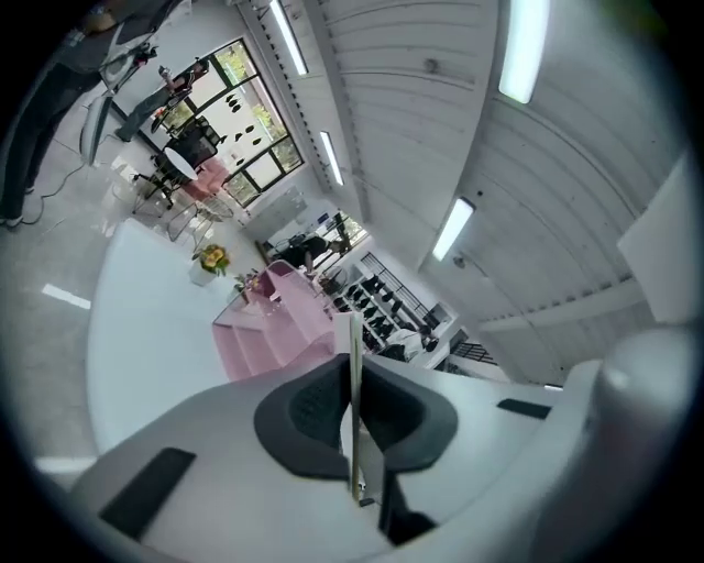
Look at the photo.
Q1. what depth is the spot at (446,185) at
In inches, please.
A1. 69.0 inches

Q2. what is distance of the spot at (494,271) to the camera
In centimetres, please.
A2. 197.2 centimetres

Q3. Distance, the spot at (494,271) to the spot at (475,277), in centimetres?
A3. 50.6 centimetres

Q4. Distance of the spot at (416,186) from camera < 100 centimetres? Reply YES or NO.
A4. NO

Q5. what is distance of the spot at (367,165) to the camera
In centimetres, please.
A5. 272.9 centimetres

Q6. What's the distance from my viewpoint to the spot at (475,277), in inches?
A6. 97.1 inches

